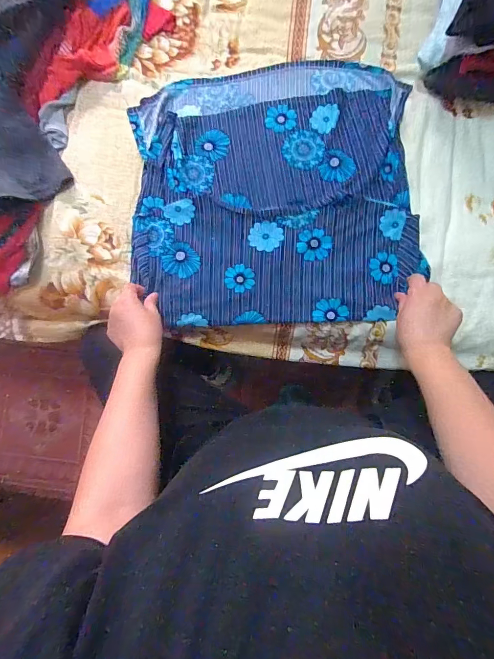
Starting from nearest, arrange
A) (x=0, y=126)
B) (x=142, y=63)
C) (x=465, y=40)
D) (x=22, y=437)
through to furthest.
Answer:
1. (x=465, y=40)
2. (x=0, y=126)
3. (x=142, y=63)
4. (x=22, y=437)

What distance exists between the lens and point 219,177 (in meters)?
0.569

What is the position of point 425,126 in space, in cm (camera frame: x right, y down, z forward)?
(27.1, -30.9, 55.2)

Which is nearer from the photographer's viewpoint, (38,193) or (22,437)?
(38,193)

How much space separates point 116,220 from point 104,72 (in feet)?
0.816

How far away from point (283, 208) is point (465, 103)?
0.318 meters

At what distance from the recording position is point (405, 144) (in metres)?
0.548

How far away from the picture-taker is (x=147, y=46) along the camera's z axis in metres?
0.605

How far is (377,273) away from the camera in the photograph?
1.763 feet

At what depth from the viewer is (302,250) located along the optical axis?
1.785 feet

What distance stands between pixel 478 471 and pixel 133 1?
832mm

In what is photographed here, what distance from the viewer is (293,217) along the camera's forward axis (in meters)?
0.547

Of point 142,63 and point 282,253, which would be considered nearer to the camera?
point 282,253

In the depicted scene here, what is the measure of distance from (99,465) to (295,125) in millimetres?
546

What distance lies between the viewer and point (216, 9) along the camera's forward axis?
23.67 inches

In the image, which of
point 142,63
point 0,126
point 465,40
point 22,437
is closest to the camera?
point 465,40

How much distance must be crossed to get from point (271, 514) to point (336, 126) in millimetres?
546

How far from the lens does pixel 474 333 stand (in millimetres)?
533

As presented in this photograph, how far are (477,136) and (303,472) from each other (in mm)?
578

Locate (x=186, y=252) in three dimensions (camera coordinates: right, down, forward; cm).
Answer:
(-9.5, -12.0, 56.2)

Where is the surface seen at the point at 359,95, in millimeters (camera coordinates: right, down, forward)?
(172, -357, 554)

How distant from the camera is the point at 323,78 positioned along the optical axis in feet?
1.853
